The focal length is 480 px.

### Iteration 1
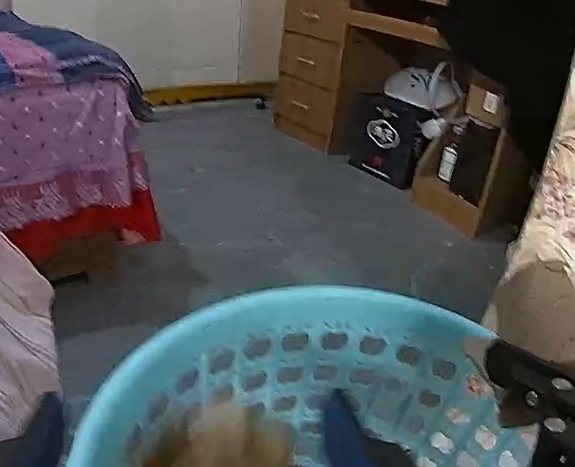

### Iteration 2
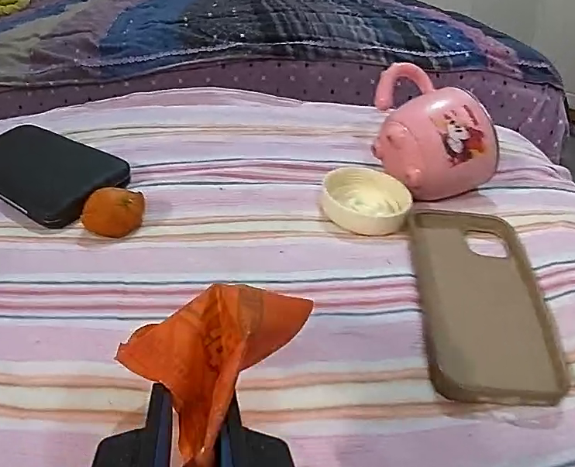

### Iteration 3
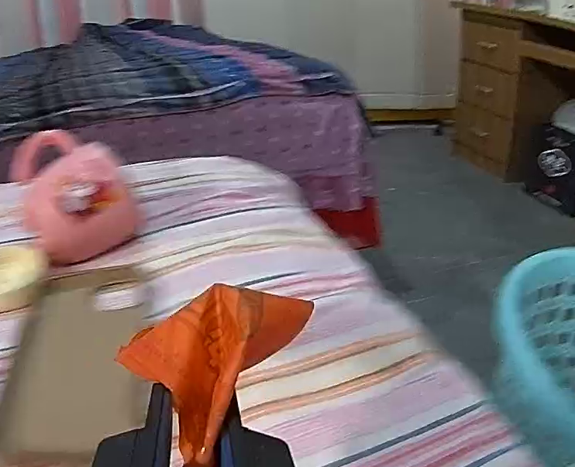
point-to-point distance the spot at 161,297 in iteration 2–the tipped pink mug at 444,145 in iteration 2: 0.2 m.
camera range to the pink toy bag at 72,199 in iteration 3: 0.3 m.
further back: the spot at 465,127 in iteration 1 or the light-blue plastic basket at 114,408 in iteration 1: The spot at 465,127 in iteration 1.
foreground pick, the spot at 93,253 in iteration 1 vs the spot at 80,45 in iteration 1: The spot at 80,45 in iteration 1.
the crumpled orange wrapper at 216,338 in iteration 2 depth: 0.1 m.
